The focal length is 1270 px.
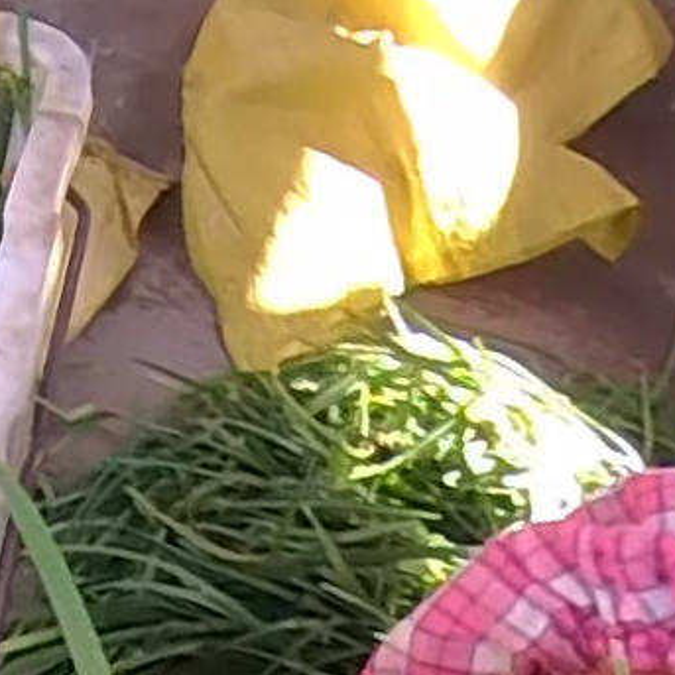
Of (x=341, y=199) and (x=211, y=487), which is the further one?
(x=341, y=199)

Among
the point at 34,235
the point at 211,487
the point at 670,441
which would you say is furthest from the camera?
the point at 670,441

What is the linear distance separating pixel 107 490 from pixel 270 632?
0.570ft

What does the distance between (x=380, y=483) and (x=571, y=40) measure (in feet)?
1.76

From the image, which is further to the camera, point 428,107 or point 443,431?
point 428,107

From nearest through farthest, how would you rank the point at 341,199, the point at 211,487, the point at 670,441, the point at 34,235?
the point at 34,235 < the point at 211,487 < the point at 670,441 < the point at 341,199

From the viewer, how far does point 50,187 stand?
59.7cm

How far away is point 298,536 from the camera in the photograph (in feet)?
2.62

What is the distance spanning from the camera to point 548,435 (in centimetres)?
83.9

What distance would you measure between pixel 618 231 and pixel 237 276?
0.34 meters

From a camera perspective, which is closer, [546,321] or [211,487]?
[211,487]

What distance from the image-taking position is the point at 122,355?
1.03 meters

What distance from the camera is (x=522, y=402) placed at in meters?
0.86

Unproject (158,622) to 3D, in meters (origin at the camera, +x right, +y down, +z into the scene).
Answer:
(-0.111, 0.177, 0.779)

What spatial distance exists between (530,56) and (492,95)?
0.469 feet

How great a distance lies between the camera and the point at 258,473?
885mm

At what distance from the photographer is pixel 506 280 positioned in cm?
110.4

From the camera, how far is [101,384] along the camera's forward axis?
98.6 cm

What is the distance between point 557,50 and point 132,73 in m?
0.42

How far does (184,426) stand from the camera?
947 mm

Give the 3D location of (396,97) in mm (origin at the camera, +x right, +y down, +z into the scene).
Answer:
(48, -201, 1071)

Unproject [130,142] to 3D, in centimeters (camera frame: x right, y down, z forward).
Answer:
(-19.9, -18.8, 120.6)

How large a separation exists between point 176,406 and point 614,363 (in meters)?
0.39
